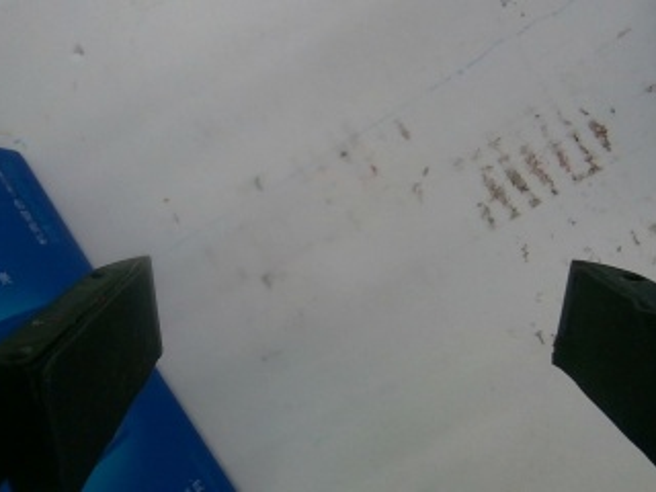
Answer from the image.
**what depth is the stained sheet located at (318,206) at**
23.0 centimetres

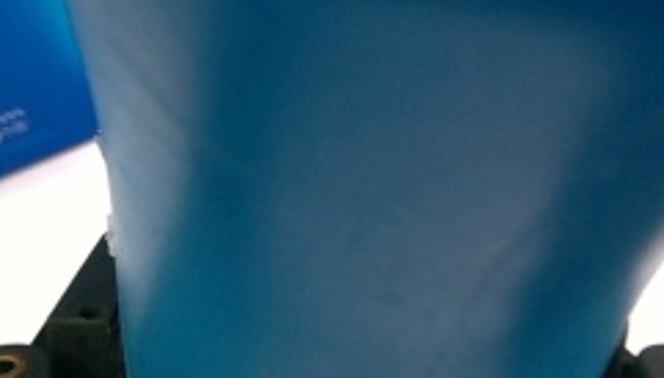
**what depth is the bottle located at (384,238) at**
5.0 centimetres

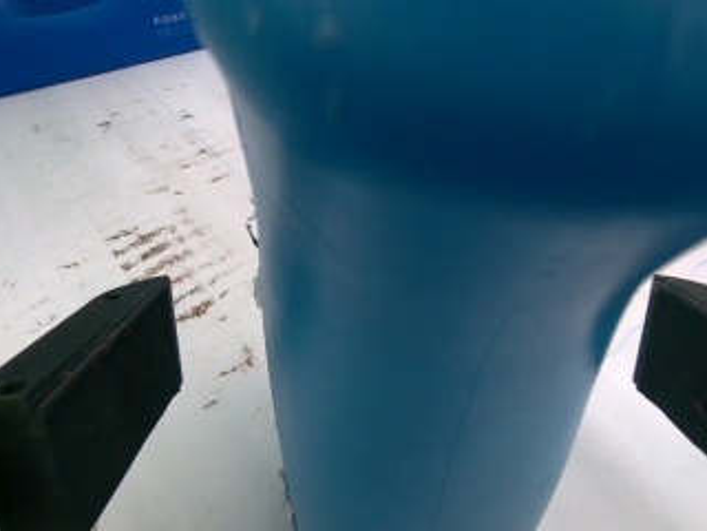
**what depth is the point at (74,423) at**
6.1 centimetres

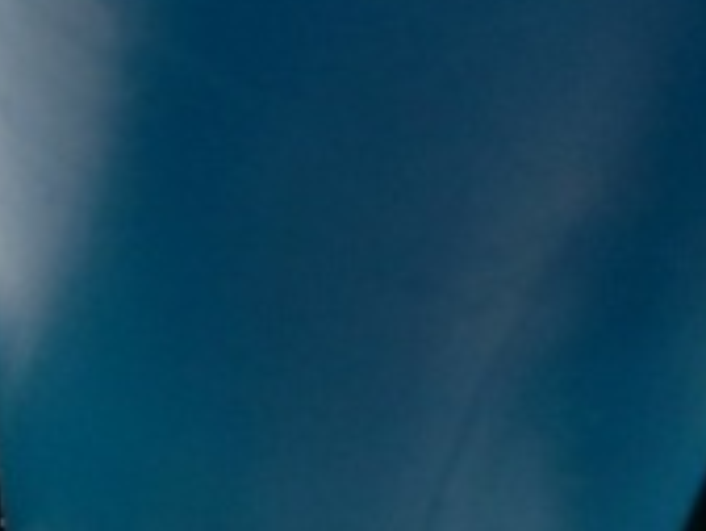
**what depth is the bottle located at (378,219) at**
4.8 centimetres

